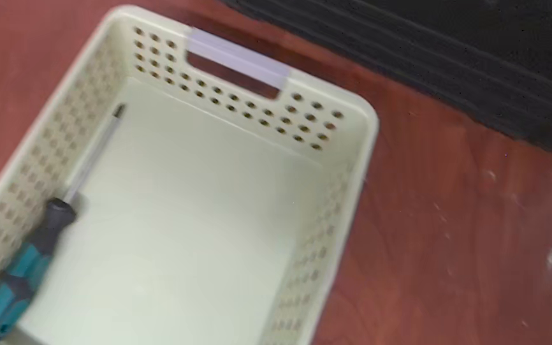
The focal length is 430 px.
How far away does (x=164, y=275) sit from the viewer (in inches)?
13.01

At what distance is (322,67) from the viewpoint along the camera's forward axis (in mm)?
427

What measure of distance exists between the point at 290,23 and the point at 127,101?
165 mm

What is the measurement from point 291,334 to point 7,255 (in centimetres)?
20.7

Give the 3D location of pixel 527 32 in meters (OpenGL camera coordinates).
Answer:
(0.153, 0.087, -0.340)

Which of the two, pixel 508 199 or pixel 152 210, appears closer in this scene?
pixel 152 210

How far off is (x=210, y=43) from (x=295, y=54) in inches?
4.92

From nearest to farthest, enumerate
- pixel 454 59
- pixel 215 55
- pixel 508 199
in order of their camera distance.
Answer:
pixel 215 55 < pixel 454 59 < pixel 508 199

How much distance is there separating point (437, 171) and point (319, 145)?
101 millimetres

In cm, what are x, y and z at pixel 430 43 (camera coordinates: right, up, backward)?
(11.0, 9.3, -37.7)

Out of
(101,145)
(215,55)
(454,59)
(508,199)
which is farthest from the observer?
(508,199)

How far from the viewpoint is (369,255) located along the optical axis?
378 mm

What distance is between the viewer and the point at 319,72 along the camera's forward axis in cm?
42.3

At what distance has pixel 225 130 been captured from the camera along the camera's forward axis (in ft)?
1.263

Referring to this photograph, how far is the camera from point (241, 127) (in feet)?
1.273

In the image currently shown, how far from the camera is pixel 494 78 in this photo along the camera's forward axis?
0.382 meters

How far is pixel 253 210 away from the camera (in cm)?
36.6

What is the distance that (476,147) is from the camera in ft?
1.414

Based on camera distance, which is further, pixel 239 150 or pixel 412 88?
pixel 412 88

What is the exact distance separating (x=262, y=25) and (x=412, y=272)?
0.239 m

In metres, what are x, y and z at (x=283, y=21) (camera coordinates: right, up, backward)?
(0.003, 0.131, -0.413)

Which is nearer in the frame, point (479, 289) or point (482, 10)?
point (482, 10)

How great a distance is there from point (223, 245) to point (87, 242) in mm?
110
